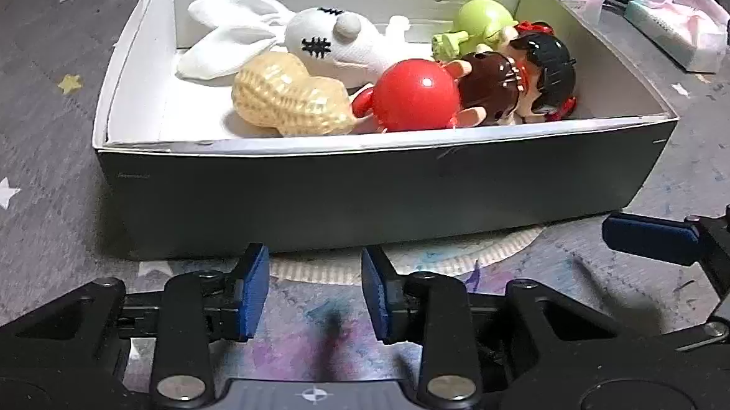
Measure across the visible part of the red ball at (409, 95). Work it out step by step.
Physical size: about 4.9 cm
Endpoints: (371, 98), (458, 92)
Size in pixels = sqrt((458 - 371)^2 + (98 - 92)^2) = 87 px
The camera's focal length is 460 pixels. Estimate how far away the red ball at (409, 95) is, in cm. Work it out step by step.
Depth = focal length * physical size / size in pixels = 460 * 4.9 / 87 = 25.9 cm
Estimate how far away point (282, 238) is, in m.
0.198
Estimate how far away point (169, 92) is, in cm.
29.4
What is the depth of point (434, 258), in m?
0.217
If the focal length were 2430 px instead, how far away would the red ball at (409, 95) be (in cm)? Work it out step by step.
Depth = focal length * physical size / size in pixels = 2430 * 4.9 / 87 = 136.9 cm
